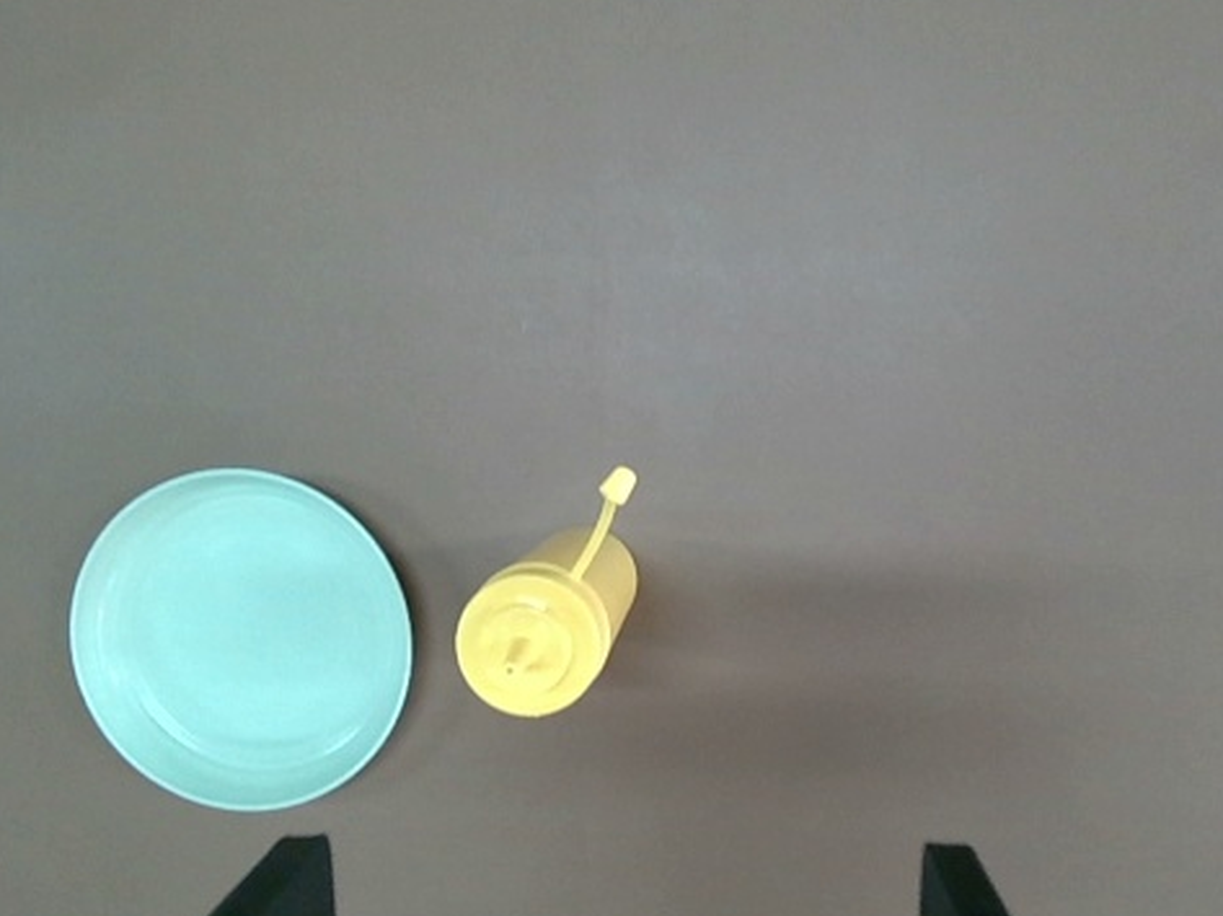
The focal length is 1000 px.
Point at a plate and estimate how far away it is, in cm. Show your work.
Position in the image: (239, 614)
Endpoints: (117, 516), (364, 763)
Span in pixels = √((364 - 117)² + (763 - 516)²) = 349 px
True span ≈ 19.8 cm
Depth = focal length · true span / span in pixels = 1000 · 19.8 / 349 = 56.7 cm
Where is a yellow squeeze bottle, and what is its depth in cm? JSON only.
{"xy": [536, 630], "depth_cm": 41.2}
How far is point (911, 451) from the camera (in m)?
0.571
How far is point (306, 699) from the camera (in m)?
0.587
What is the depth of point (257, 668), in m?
0.587
